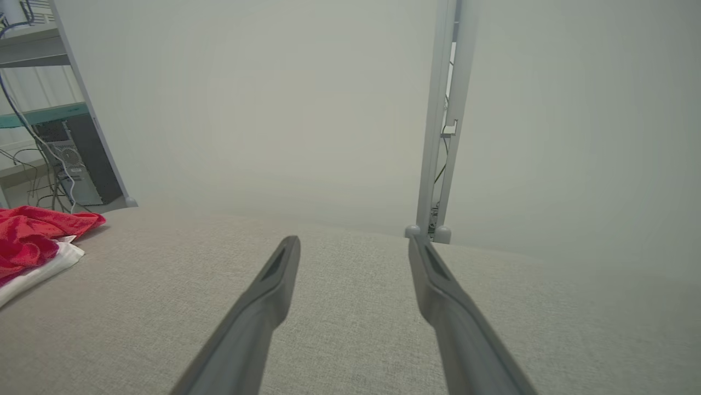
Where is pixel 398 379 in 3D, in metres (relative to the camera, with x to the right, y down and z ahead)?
(0.039, 0.129, 0.212)

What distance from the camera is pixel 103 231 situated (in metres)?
0.453

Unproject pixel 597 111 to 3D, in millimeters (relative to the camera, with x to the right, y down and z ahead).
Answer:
(466, -199, 492)

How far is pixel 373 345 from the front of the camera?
0.239 meters

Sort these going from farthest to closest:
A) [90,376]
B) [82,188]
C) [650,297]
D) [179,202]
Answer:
[82,188], [179,202], [650,297], [90,376]

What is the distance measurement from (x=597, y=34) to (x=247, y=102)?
719 millimetres

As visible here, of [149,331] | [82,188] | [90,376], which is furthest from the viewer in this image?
[82,188]

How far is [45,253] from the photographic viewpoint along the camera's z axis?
0.330 metres

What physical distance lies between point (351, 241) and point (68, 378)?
328 mm

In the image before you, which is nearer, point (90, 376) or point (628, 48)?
point (90, 376)

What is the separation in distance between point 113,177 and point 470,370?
6.527 feet

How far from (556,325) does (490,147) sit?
420 millimetres

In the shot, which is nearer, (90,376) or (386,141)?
(90,376)

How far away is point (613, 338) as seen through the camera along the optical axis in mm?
246

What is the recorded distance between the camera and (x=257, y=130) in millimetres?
692

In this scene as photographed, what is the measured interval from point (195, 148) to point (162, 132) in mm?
109

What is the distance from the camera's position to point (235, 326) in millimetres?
67

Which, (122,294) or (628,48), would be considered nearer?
(122,294)

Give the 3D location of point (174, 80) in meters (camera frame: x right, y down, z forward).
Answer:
(-0.452, -0.352, 0.683)

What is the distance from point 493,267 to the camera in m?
0.351

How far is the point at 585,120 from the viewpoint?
504 millimetres

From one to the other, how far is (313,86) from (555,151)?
533 millimetres

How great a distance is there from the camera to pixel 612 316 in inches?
10.69
